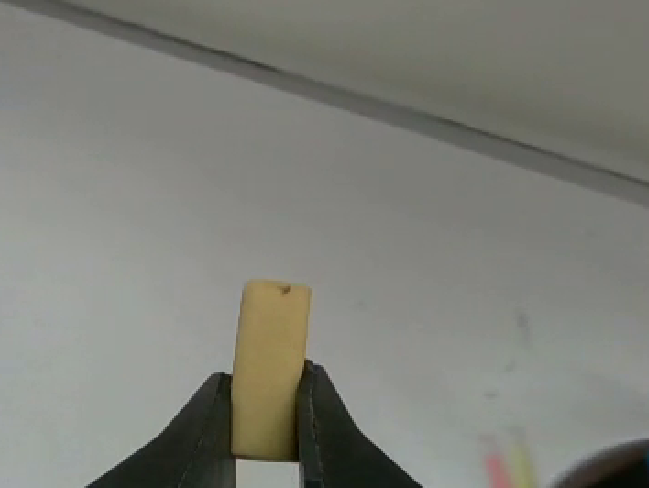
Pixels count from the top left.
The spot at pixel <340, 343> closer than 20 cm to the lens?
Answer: No
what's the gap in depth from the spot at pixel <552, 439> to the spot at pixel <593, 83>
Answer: 7.7 cm
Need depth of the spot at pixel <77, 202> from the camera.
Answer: 48.6 cm
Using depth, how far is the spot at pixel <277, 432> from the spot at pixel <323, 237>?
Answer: 34.4 cm
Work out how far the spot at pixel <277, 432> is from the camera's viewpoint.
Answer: 12.9 cm
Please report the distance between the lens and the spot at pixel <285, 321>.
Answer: 13.4 cm
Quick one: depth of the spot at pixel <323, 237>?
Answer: 47.0 cm
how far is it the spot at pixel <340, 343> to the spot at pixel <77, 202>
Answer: 20.5 cm
